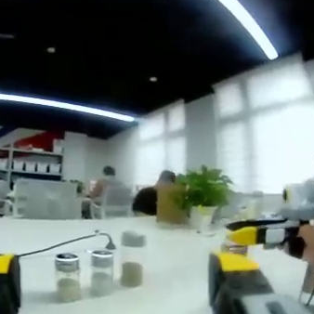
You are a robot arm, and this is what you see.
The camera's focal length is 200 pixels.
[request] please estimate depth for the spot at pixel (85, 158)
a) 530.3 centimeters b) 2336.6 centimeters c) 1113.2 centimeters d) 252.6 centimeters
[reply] a
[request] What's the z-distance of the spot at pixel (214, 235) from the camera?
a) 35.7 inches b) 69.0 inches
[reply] a
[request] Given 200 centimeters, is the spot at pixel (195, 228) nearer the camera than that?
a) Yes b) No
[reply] a
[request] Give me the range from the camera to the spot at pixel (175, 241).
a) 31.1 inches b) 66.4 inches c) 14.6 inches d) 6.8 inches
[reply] a
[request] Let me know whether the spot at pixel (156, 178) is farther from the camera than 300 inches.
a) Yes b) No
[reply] b
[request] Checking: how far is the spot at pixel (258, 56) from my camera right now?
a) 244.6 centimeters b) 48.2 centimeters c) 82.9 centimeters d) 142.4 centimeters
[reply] a
